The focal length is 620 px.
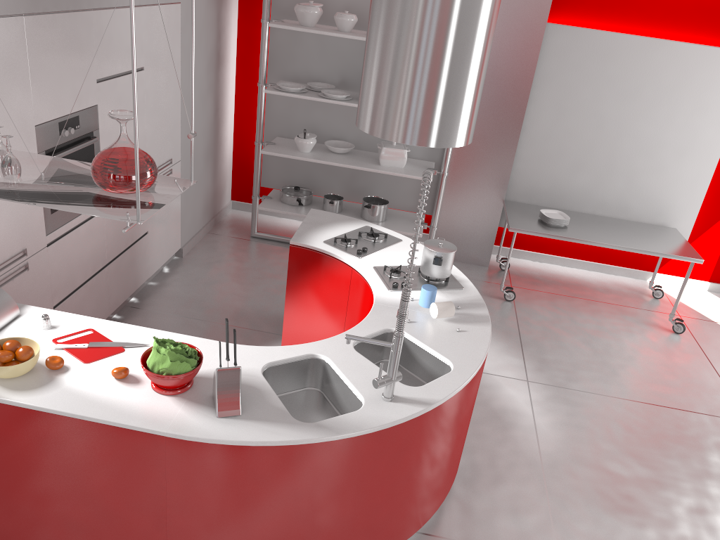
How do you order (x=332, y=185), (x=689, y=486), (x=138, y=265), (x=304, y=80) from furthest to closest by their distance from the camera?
(x=332, y=185) > (x=304, y=80) > (x=138, y=265) > (x=689, y=486)

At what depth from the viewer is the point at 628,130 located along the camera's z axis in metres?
5.35

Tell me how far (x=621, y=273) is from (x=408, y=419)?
4500 millimetres

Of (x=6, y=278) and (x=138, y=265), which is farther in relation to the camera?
(x=138, y=265)

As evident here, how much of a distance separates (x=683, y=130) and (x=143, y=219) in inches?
193

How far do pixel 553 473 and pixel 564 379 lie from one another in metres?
1.02

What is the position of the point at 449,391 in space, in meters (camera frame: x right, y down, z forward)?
(0.38, 0.51, 2.61)

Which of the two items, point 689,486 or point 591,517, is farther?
point 689,486

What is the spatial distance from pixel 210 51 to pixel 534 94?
109 inches

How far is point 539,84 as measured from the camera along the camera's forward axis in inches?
209

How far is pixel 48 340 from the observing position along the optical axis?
8.45 ft

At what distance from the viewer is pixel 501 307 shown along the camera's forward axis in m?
5.27

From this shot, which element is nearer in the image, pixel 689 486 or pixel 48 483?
pixel 48 483

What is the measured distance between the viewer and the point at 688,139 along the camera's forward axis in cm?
531

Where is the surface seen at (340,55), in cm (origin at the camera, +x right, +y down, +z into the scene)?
(-17, -187, 544)

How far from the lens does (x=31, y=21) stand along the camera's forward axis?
2.92 m

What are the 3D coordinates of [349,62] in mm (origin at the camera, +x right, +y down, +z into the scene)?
(-89, -1816, 5451)

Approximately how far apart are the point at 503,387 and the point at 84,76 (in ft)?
10.5

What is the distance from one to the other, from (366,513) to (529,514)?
111 centimetres

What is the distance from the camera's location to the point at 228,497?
7.55 ft

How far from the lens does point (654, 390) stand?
174 inches

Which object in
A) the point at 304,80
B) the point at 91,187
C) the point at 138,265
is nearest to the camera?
the point at 91,187

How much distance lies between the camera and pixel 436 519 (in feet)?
10.2
